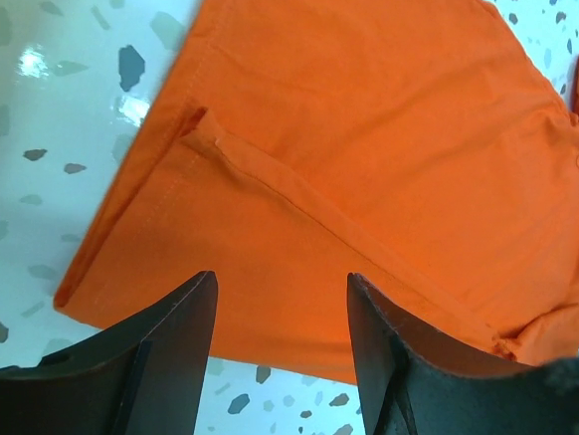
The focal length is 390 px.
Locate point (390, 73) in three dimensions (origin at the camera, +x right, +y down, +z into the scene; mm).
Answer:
(72, -102, 271)

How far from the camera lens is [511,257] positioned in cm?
38.9

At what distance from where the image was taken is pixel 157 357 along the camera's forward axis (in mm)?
86

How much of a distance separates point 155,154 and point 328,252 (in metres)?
0.13

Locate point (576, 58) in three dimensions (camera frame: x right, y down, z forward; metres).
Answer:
(0.303, -0.168, 0.394)

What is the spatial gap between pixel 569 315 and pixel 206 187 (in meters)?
0.48

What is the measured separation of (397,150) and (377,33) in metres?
0.08

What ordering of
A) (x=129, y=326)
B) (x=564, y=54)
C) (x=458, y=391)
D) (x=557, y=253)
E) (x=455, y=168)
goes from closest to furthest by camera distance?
1. (x=458, y=391)
2. (x=129, y=326)
3. (x=455, y=168)
4. (x=564, y=54)
5. (x=557, y=253)

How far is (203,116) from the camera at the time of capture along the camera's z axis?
19.5 cm

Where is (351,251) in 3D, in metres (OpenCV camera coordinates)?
(0.045, 0.024, 0.278)

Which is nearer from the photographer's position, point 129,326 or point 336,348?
point 129,326

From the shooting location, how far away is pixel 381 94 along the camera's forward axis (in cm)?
27.0

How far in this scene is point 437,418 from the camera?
55 millimetres

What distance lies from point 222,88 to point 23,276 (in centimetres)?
13.6

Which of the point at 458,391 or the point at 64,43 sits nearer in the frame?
the point at 458,391

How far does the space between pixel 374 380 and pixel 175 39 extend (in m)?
0.19

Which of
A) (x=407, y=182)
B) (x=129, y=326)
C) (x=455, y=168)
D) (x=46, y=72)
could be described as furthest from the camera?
(x=455, y=168)

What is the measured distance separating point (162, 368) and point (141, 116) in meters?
0.15

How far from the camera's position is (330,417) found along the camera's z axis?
30.1 cm

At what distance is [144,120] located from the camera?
19.9 centimetres

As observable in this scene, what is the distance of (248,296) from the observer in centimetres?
24.4

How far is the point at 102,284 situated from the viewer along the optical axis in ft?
0.64

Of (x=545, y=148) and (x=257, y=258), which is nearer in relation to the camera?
(x=257, y=258)
